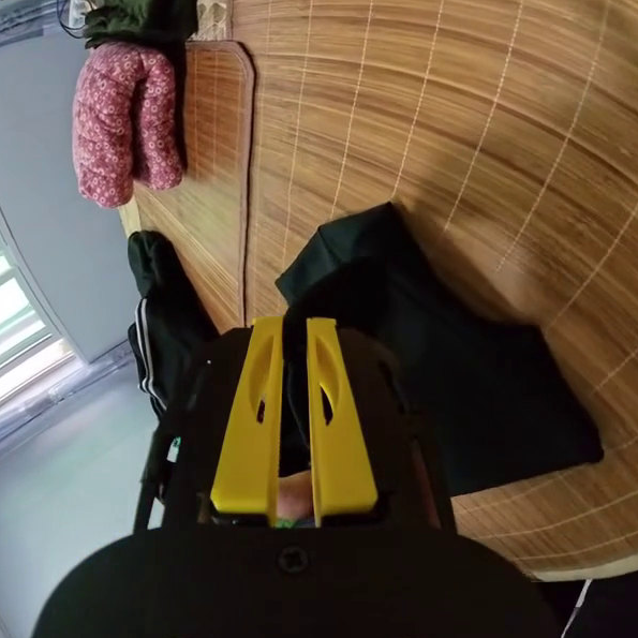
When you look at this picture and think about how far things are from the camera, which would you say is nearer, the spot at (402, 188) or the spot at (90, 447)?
The spot at (402, 188)
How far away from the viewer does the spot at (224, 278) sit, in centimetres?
53.9 centimeters
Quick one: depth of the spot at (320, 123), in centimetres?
25.5 centimeters
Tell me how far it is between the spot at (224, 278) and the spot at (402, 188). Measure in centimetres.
39.4 centimeters
